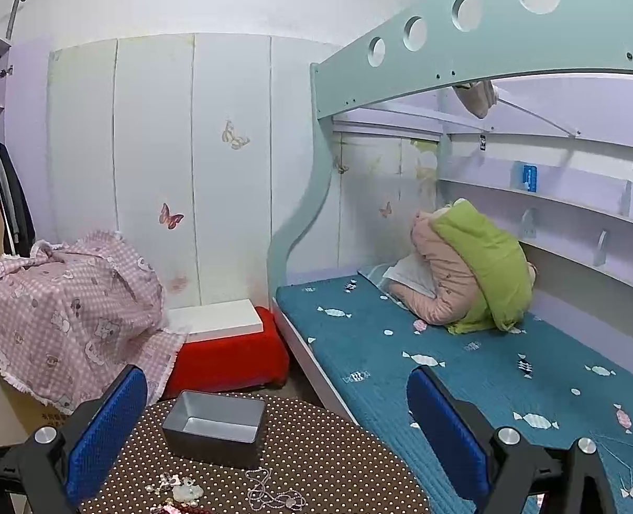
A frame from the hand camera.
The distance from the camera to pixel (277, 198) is 167.6 cm.
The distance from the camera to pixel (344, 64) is 123.0 cm.
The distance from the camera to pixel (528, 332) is 128.8 cm.
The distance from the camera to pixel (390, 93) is 100.2 cm.
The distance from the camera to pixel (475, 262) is 128.3 cm.
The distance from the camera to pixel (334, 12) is 150.7 cm.
